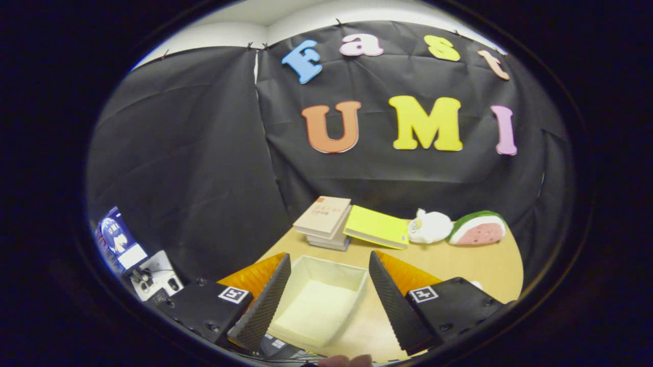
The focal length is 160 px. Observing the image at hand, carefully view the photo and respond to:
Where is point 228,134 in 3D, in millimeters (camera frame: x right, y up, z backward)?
(-578, 342, -743)

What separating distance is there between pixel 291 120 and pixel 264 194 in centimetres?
55.1

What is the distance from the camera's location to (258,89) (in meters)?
0.784

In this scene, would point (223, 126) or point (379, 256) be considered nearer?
point (379, 256)

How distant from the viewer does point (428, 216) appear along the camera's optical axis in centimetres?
56.4

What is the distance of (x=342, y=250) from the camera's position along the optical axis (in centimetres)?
61.0

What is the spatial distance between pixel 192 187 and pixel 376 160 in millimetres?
956

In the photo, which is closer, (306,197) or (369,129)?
(369,129)

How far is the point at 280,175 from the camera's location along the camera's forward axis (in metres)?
1.011

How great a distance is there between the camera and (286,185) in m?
1.025

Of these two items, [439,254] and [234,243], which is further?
[234,243]

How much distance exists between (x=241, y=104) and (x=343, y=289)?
1.152 metres

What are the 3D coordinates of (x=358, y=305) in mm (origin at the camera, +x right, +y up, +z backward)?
(80, -393, -347)

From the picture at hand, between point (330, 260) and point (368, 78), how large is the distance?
94.5cm

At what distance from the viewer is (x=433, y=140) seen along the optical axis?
625 millimetres

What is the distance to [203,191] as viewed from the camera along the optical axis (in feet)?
2.209

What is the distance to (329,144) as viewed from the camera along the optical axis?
81.7cm
